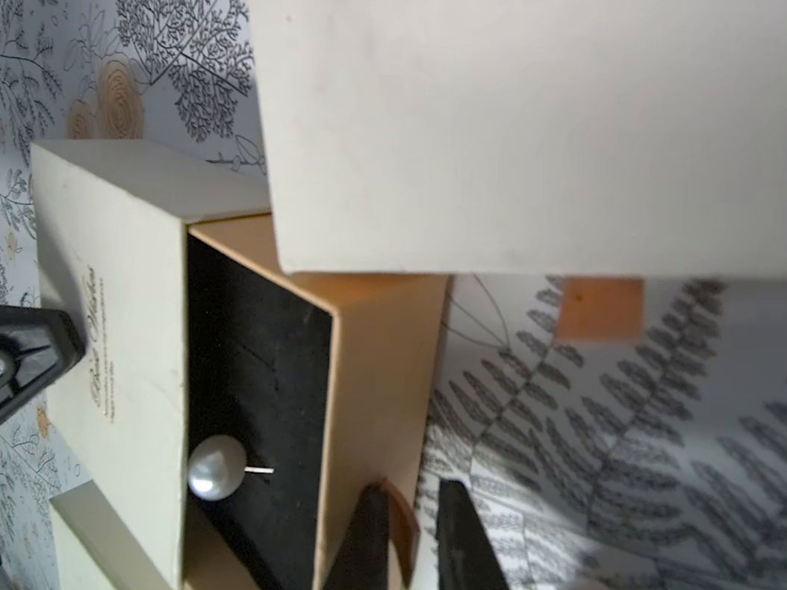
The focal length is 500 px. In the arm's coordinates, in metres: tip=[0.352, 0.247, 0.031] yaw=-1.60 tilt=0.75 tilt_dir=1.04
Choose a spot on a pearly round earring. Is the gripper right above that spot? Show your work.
Pearly round earring: pixel (218, 468)
Going straight down, the gripper lands at: (458, 470)
Gap right in the picture ≈ -0.053 m
Gap up in the picture ≈ -0.009 m
Picture right, in the arm's axes = (cos(yaw), sin(yaw)) = (cos(-1.60), sin(-1.60)) = (-0.029, -1.000)
Picture up, in the arm's axes = (-sin(yaw), cos(yaw)) = (1.000, -0.029)
Move = gap right * picture right + gap up * picture up = -0.053 * (-0.029, -1.000) + (-0.009) * (1.000, -0.029) = (-0.007, 0.053) m
New position = tip + move = (0.352, 0.247) + (-0.007, 0.053) = (0.345, 0.300) m
Length of the move = sqrt((-0.007)^2 + 0.053^2) = 0.053 m
Lined up (within 0.02 m)? 0.053 >= 0.02, so no
